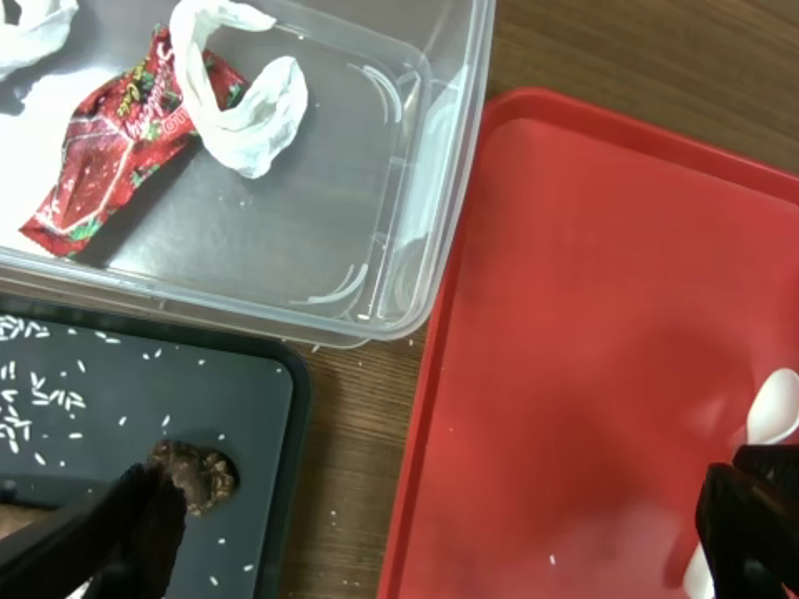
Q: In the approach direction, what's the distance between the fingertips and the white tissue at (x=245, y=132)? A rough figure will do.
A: approximately 22 cm
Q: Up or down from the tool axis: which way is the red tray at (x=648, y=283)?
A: down
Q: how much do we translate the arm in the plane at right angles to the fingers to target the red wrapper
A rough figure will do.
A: 16 cm to the left; 3 cm up
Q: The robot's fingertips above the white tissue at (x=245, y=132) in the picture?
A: no
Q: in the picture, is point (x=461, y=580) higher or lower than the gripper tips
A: lower
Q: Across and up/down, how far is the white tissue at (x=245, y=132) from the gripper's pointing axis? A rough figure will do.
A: 10 cm to the left; 3 cm up
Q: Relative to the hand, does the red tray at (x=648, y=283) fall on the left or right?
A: right
